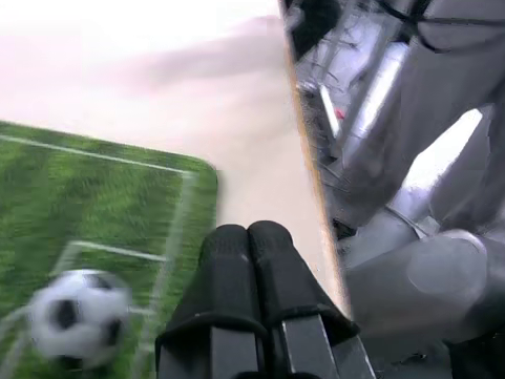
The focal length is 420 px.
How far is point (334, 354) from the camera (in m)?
0.06
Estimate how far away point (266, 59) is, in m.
0.28
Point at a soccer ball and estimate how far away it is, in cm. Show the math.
Pixel: (77, 314)
Opposite edges: (28, 319), (127, 319)
Span in pixels = 127 - 28 = 99 px
Physical span ≈ 2.2 cm
Distance = focal length * physical span / span in pixels = 420 * 2.2 / 99 = 9.3 cm
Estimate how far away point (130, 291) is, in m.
0.12
